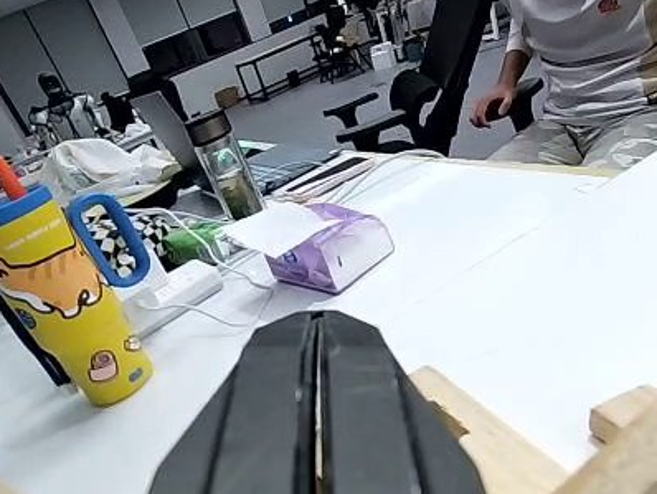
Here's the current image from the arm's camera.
1. Depth reading at the surface at (x=540, y=253) (metres)?
about 0.458m
2. Kindly provide the distance between the surface at (x=248, y=313) and the crossbar at pixel (x=647, y=465). (Unit: metres)
about 0.498m
3. depth of the surface at (x=248, y=313) relative to the surface at (x=596, y=420), how much more
(Unit: metres)
about 0.283m
4. How far from the camera would you say the surface at (x=96, y=253) is (metres)?
about 0.480m
5. distance from camera to the surface at (x=51, y=233) (metres)?
about 0.426m
6. Which is farther out, the surface at (x=555, y=238) or the crossbar at pixel (x=647, y=465)?
the surface at (x=555, y=238)
7. How far is the surface at (x=332, y=281) from where the picture was taken (metres)?
about 0.517m
